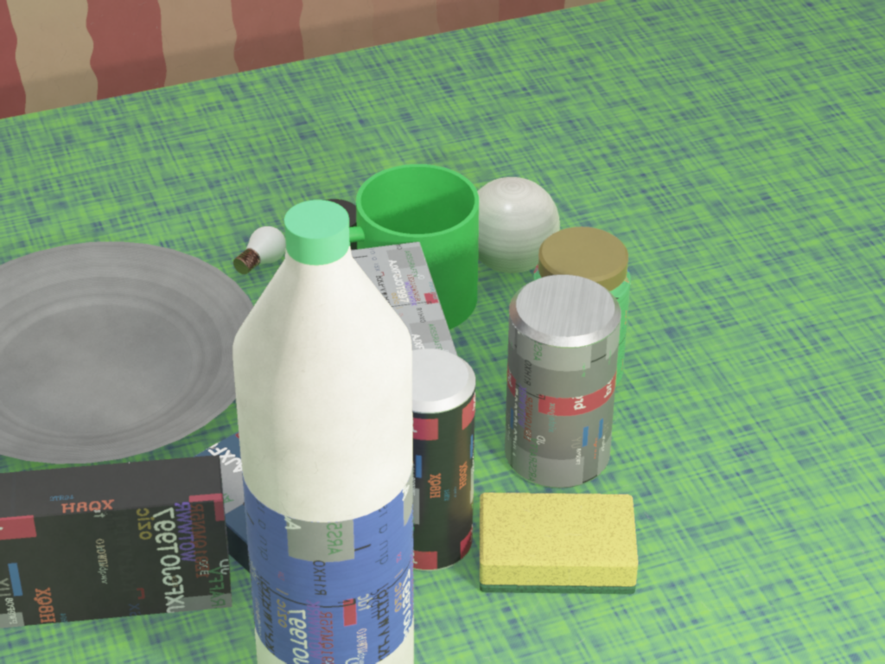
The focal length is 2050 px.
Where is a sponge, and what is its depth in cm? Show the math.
Pixel: (557, 544)
Edge pixels: (480, 542), (635, 544)
Size in the image = sqrt((635 - 480)^2 + (544 - 542)^2) = 155 px
Physical size ≈ 9.0 cm
Distance = focal length * physical size / size in the image = 2050 * 9.0 / 155 = 119.0 cm
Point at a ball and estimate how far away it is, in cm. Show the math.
Pixel: (514, 224)
Edge pixels: (518, 177), (518, 271)
Size in the image = 271 - 177 = 94 px
Physical size ≈ 6.4 cm
Distance = focal length * physical size / size in the image = 2050 * 6.4 / 94 = 139.6 cm
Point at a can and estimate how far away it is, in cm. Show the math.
Pixel: (561, 380)
Edge pixels: (559, 488), (565, 275)
Size in the image = sqrt((565 - 559)^2 + (488 - 275)^2) = 213 px
Physical size ≈ 13.3 cm
Distance = focal length * physical size / size in the image = 2050 * 13.3 / 213 = 128.0 cm
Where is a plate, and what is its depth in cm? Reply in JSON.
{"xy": [112, 350], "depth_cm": 136.0}
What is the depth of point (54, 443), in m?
1.280
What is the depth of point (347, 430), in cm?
99.0
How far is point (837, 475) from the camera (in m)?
1.278
